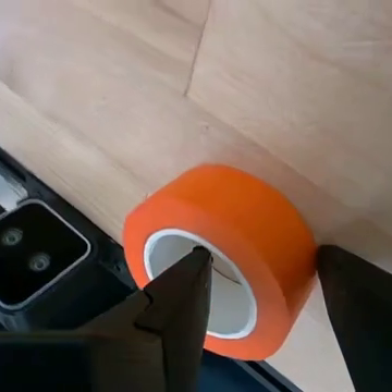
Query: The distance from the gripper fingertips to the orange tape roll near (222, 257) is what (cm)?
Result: 1.8 centimeters.
